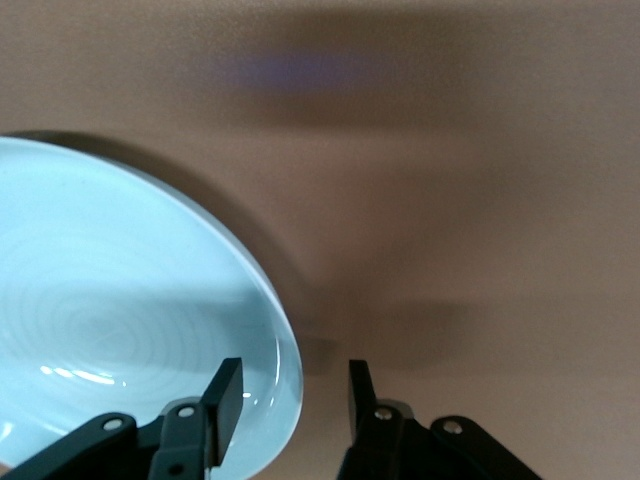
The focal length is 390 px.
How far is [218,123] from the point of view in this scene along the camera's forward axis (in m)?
0.124

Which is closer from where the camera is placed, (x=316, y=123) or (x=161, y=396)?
(x=316, y=123)

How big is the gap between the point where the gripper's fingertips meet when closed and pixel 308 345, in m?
0.016

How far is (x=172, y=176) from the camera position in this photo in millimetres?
133

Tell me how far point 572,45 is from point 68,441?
175mm

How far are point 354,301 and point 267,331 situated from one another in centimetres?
3.7

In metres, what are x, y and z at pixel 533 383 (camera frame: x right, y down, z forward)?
(0.091, 0.061, 0.166)

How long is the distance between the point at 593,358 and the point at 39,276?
0.743ft

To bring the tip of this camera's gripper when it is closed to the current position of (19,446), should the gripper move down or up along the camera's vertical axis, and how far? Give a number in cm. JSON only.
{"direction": "down", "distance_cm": 4.1}

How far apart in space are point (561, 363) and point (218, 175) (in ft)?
0.512

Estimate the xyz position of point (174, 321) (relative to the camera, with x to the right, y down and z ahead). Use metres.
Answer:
(-0.060, 0.033, 0.158)

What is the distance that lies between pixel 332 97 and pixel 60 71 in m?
0.086

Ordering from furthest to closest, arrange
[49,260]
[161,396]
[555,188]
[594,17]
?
[161,396]
[49,260]
[555,188]
[594,17]

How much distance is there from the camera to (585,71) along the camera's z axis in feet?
0.360

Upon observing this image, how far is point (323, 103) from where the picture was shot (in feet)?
0.390

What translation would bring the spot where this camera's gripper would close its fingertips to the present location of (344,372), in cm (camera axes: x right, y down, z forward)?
(2.0, -0.2, 0.6)

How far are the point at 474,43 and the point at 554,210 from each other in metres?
0.061

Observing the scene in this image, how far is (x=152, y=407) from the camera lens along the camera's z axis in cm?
18.2

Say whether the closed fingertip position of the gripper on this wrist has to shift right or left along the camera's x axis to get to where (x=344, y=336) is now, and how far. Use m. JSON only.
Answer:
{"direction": "right", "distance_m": 0.020}

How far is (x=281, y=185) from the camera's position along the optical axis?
0.132 metres

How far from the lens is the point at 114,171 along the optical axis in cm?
12.8

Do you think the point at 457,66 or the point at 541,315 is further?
the point at 541,315

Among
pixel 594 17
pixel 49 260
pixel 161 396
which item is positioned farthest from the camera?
pixel 161 396

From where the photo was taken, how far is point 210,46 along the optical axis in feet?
0.374

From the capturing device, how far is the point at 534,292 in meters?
0.145

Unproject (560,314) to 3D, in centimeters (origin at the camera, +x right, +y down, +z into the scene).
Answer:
(9.2, 2.8, 14.8)

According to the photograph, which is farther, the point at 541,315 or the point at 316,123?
the point at 541,315
